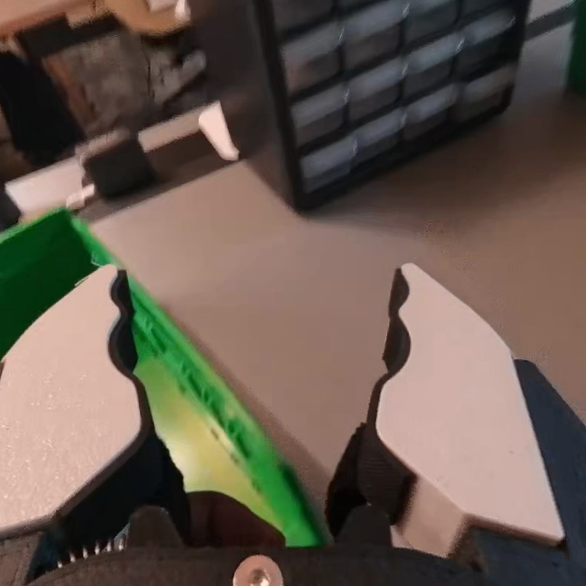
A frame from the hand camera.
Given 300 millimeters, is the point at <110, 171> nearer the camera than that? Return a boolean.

False

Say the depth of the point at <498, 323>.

302 millimeters

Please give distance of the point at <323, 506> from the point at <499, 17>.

433 millimeters

